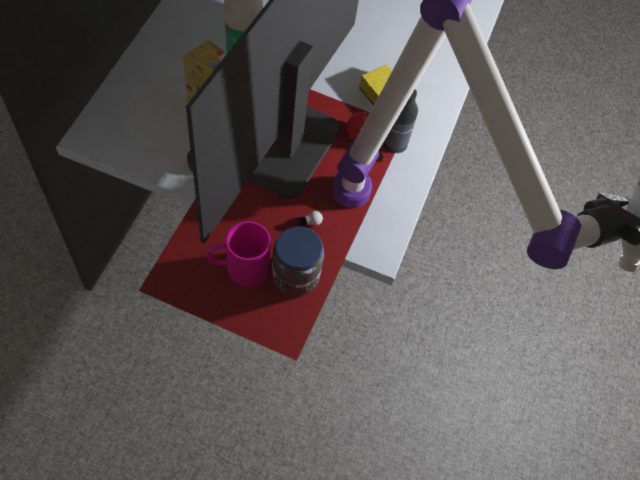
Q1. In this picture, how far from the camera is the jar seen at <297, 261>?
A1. 1.31 m

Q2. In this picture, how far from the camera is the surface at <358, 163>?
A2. 1.39 m

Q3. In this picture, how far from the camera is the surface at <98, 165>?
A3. 1.51 m

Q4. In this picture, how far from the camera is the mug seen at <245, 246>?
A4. 1.42 m

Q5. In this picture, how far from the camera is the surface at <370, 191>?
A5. 1.49 m

